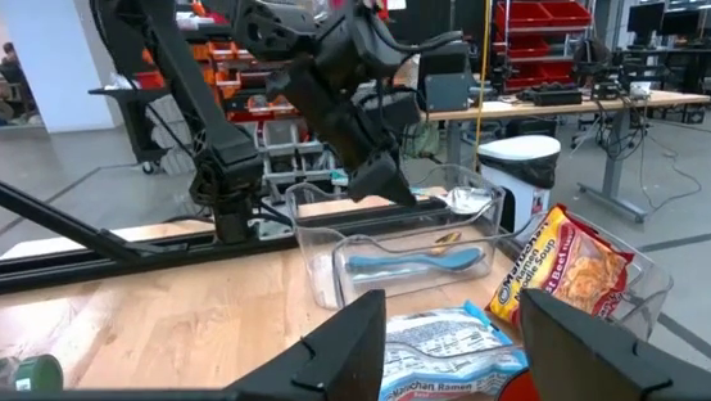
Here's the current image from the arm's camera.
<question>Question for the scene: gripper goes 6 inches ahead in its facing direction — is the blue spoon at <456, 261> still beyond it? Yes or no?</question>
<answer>yes</answer>
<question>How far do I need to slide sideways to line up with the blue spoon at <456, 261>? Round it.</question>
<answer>0.04 metres right</answer>
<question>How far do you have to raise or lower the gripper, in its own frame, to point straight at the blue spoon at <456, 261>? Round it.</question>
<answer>0.16 metres down</answer>
